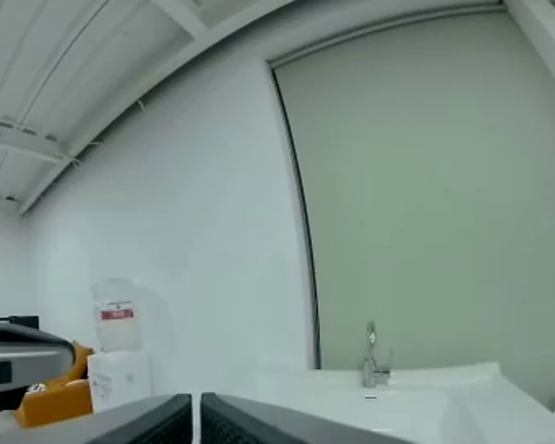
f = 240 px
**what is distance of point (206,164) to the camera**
about 141 cm

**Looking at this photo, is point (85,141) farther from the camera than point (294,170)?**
yes

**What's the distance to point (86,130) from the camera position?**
about 180 cm

